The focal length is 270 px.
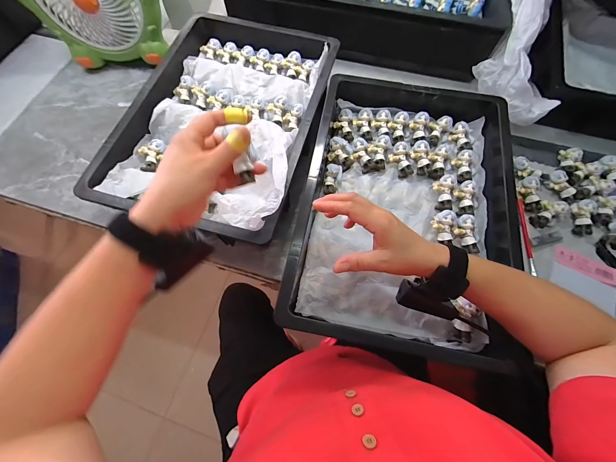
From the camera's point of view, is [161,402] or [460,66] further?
[161,402]

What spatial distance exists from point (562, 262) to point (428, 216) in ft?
0.695

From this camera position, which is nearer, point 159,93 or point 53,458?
point 53,458

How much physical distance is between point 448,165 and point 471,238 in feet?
0.494

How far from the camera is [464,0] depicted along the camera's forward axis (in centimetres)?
58.3

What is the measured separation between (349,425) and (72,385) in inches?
9.49

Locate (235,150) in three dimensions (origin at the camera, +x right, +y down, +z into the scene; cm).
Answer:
(-7.0, -7.8, 25.7)

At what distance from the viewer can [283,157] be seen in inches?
16.08

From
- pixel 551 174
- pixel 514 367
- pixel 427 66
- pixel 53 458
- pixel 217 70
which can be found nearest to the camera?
pixel 53 458

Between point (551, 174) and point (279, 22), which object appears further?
point (279, 22)

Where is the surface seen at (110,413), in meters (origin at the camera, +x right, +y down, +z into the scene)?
(-0.765, 0.709, 1.037)

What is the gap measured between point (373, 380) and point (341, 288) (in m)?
0.137

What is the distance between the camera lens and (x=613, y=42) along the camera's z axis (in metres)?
0.584

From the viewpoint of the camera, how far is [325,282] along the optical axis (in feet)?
1.355

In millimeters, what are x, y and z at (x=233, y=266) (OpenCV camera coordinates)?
(-129, 62, 465)

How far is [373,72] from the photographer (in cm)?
61.6

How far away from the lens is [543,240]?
43.6 centimetres

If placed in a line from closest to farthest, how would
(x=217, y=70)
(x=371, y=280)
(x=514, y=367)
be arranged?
(x=514, y=367) → (x=371, y=280) → (x=217, y=70)

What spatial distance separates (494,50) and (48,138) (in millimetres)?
927

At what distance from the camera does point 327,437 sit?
239 mm

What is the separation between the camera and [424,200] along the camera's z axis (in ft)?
1.527

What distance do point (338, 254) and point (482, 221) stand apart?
0.781ft

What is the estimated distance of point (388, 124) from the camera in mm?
512
